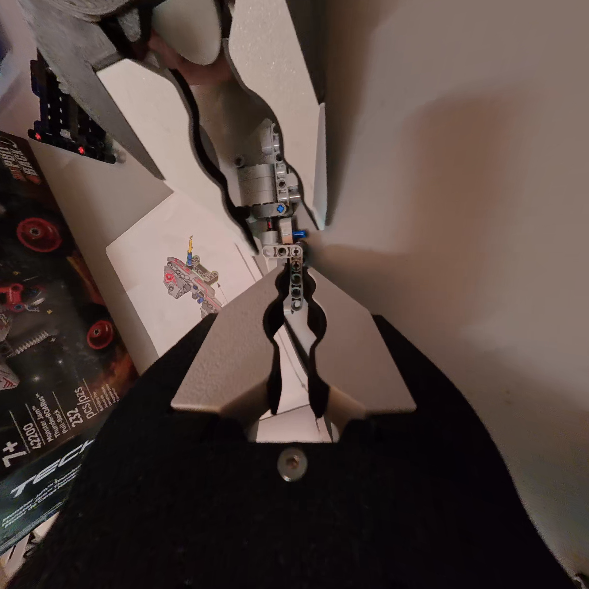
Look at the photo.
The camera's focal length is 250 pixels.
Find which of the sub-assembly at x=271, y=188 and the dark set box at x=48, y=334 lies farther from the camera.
dark set box
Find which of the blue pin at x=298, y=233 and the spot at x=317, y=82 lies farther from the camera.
blue pin at x=298, y=233
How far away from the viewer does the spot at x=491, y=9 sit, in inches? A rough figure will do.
5
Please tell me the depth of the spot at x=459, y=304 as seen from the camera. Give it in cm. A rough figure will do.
15
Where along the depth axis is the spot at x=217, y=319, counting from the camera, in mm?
94
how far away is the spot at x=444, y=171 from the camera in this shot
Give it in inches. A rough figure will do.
6
